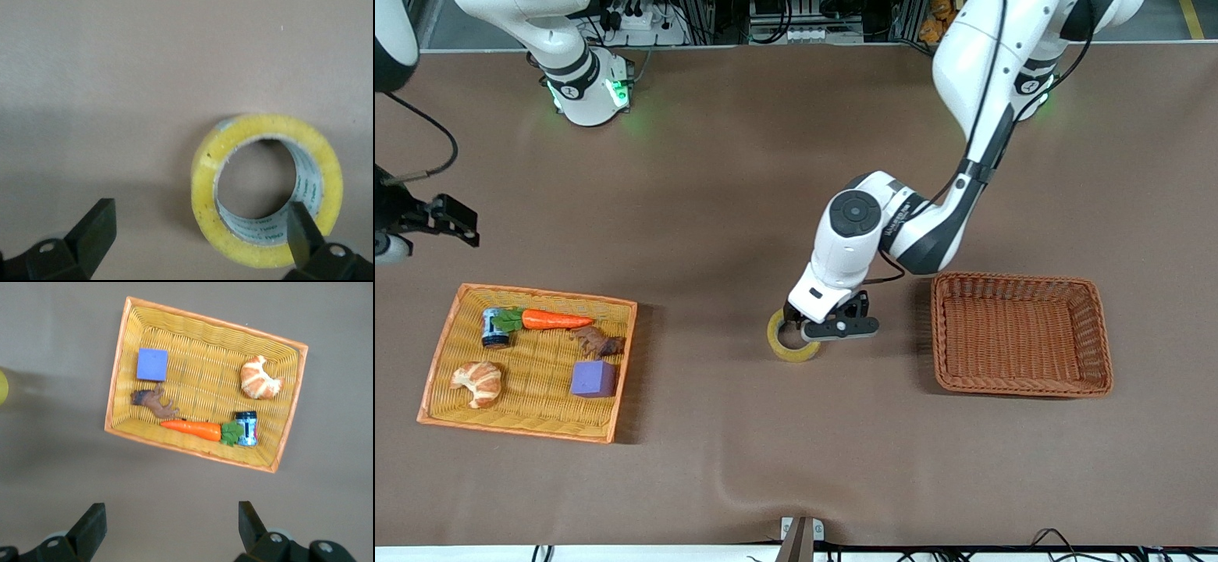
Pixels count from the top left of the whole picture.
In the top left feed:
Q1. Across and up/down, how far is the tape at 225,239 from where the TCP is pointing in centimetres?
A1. To aim the arm at the tape at 225,239, jog it 1.4 cm right and 3.3 cm down.

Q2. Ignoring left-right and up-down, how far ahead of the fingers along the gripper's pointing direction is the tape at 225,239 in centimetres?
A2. The tape at 225,239 lies ahead of the gripper tips, along the gripper axis, by 3.6 cm.

